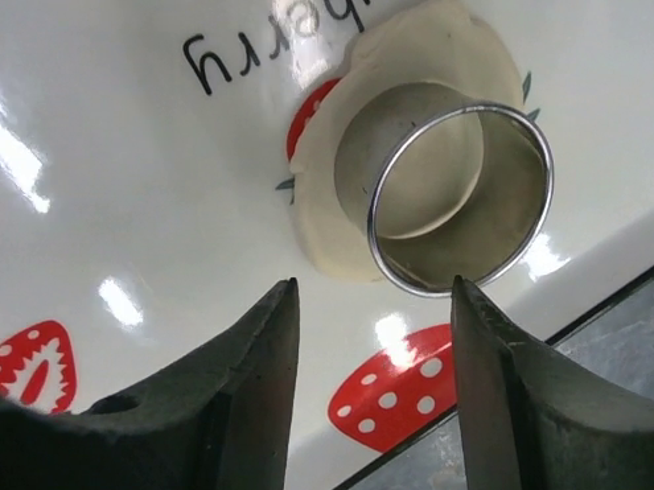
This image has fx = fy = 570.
pixel column 369, row 395 depth estimate - 23.2 cm
viewer distance to pixel column 595, row 57 - 19.8 cm
camera depth of pixel column 502, row 462 - 8.2 cm
Euclidean pixel column 636, row 66–pixel column 595, row 57 - 2.1 cm
pixel column 24, row 196 depth - 16.4 cm
depth reading for pixel column 636, row 66 - 20.5 cm
